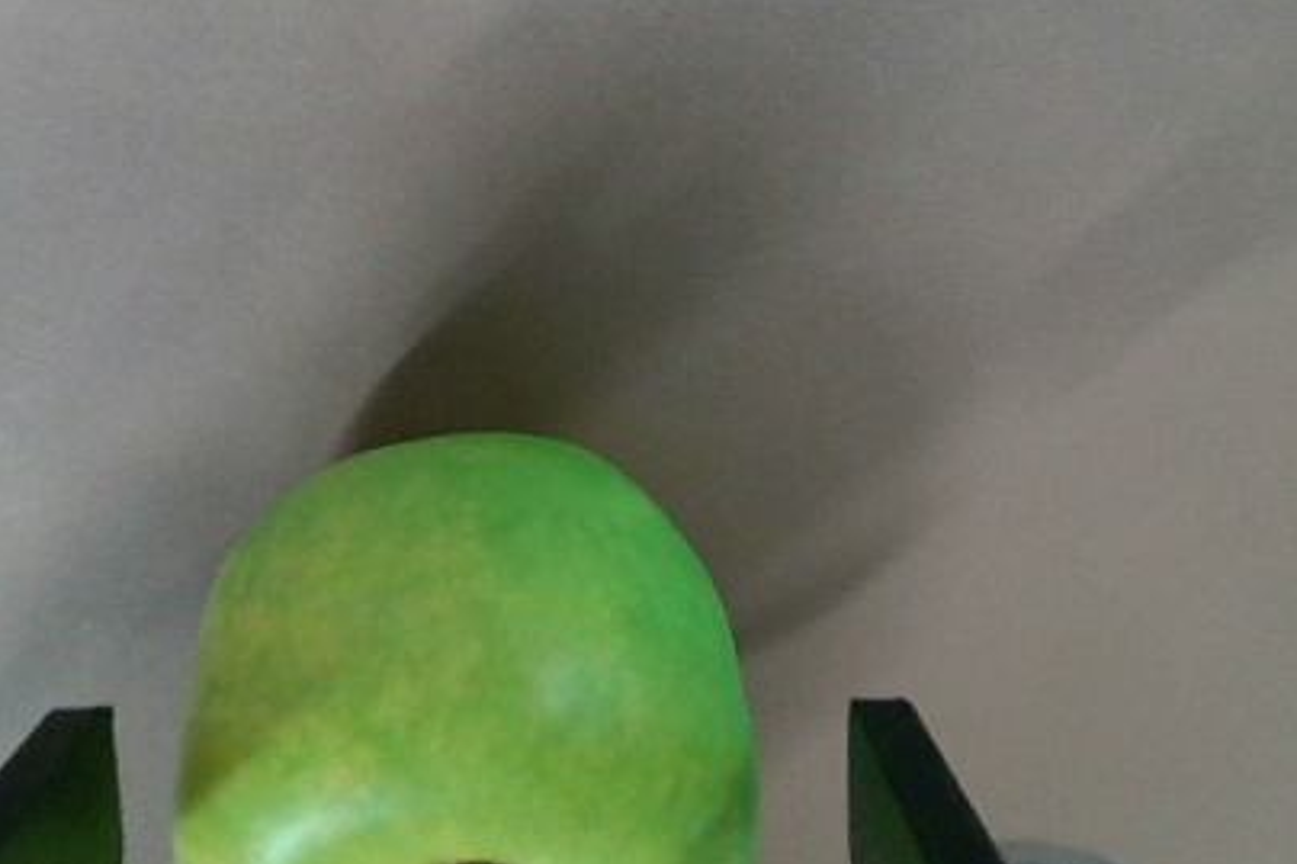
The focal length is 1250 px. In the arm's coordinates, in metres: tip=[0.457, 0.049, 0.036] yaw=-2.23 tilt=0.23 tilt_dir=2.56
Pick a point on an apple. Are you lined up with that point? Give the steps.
Apple: at (470, 801)
Going straight down, the gripper lands at: (484, 727)
Error right in the picture ≈ -0.001 m
Error up in the picture ≈ 0.005 m (measured in the arm's xy plane; from this camera angle, the point appears below the landing spot)
Picture right, in the arm's axes = (cos(yaw), sin(yaw)) = (cos(-2.23), sin(-2.23)) = (-0.612, -0.790)
Picture up, in the arm's axes = (-sin(yaw), cos(yaw)) = (0.790, -0.612)
Move = error right × picture right + error up × picture up = -0.001 × (-0.612, -0.790) + 0.005 × (0.790, -0.612) = (0.005, -0.002) m
New position = tip + move = (0.457, 0.049) + (0.005, -0.002) = (0.462, 0.047) m
Distance to move = √(0.005² + (-0.002)²) = 0.005 m
Lined up (within 0.02 m)? 0.005 < 0.02, so yes
